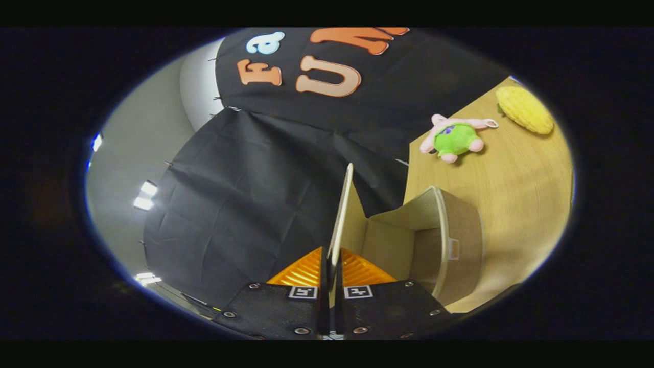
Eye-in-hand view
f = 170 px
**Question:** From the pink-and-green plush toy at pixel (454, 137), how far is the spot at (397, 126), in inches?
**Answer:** 17.0

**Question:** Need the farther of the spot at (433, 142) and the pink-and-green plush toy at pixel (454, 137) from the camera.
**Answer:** spot at (433, 142)

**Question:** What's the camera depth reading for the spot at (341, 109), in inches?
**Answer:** 27.1

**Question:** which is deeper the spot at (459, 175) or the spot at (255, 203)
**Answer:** spot at (255, 203)

